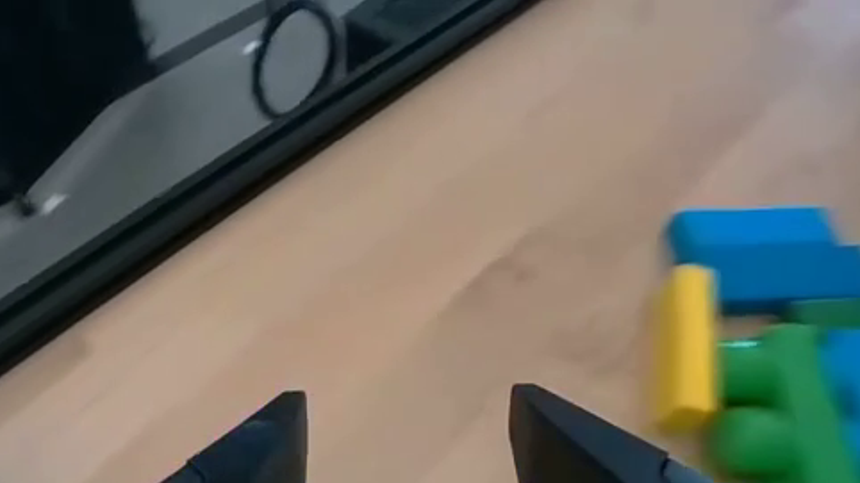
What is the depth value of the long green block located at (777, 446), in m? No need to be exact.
The depth is 0.22 m.
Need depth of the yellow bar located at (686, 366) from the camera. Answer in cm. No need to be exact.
Somewhere near 24 cm.
